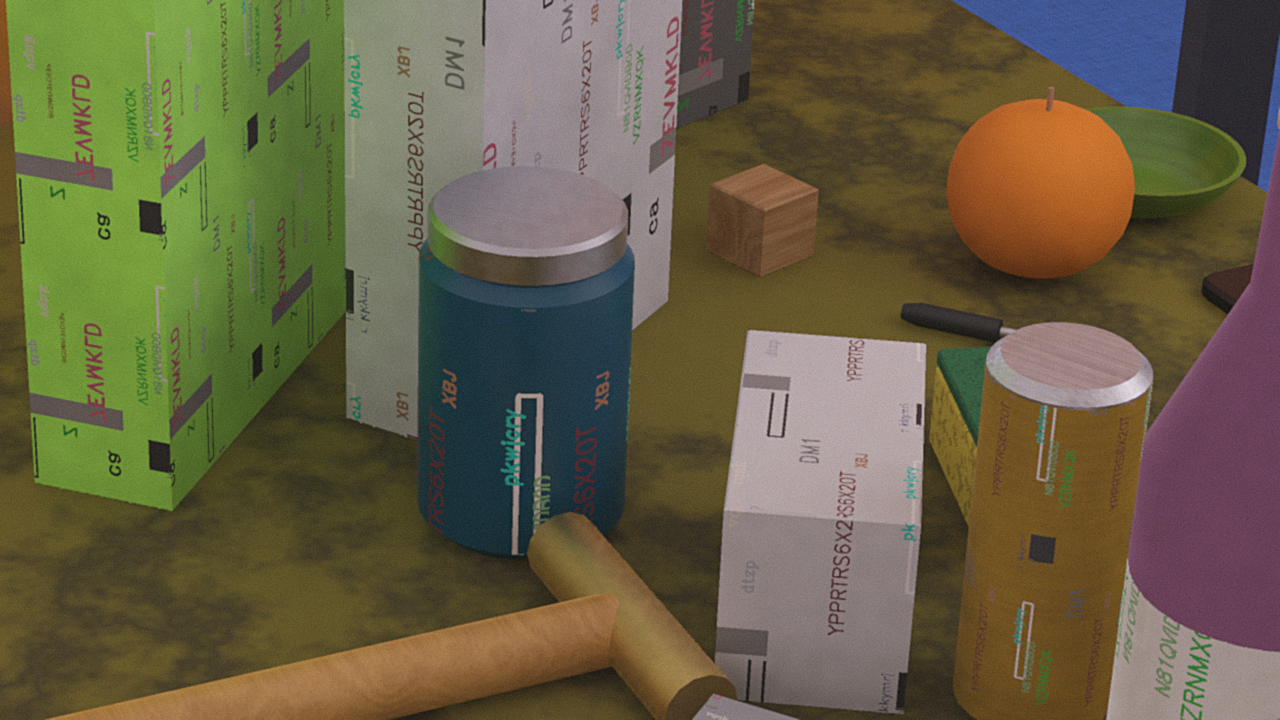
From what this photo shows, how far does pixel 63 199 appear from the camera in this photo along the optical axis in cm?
112.3

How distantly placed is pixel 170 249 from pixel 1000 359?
302mm

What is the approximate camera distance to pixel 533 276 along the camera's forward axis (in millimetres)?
1093

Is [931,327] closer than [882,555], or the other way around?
[882,555]

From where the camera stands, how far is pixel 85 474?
3.855 feet

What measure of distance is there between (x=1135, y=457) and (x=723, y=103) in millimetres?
520

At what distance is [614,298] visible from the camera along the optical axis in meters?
1.11

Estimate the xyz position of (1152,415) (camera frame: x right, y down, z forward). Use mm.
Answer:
(202, 22, 1263)

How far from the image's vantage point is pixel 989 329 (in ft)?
4.29

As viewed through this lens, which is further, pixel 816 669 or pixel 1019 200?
pixel 1019 200

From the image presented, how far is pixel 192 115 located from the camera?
1124 mm

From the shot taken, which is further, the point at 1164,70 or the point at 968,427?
the point at 1164,70

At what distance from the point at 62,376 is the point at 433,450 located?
0.455 ft

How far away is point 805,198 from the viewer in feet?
4.45

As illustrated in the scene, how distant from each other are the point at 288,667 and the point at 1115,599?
27.0 centimetres

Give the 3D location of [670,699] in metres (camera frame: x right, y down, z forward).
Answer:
(0.010, 0.110, 1.042)

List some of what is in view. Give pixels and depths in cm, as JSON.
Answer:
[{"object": "jar", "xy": [523, 356], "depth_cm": 110.5}, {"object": "block", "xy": [762, 220], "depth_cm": 134.1}]

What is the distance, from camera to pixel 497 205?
1.12 m
